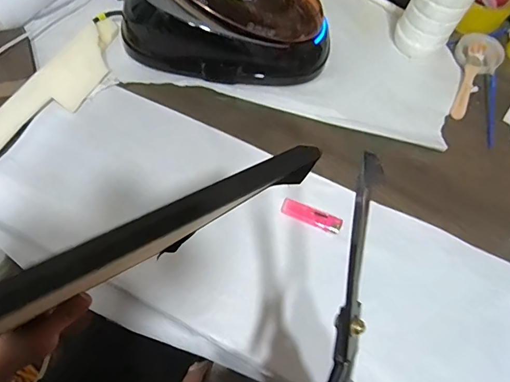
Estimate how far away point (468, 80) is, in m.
0.593
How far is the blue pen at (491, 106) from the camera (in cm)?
59.1
